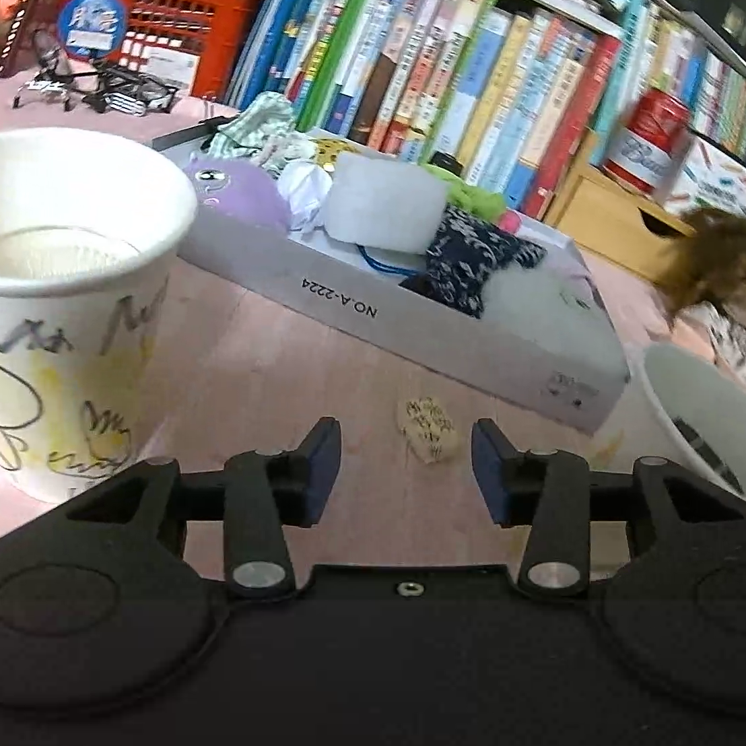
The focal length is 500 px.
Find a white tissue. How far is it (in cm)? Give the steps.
Pixel: (380, 204)
Endpoints: (329, 193), (442, 216)
Size in pixels = √((442 − 329)² + (216 − 193)²) = 115 px
Physical size ≈ 6.6 cm
Depth = focal length × physical size ÷ size in pixels = 500 × 6.6 ÷ 115 = 28.7 cm
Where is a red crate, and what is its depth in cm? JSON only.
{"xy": [197, 15], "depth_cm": 40.6}
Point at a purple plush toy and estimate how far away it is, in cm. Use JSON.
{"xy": [235, 188], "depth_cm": 24.7}
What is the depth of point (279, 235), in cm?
22.3
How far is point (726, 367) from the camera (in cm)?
38.0
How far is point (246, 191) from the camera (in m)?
0.253
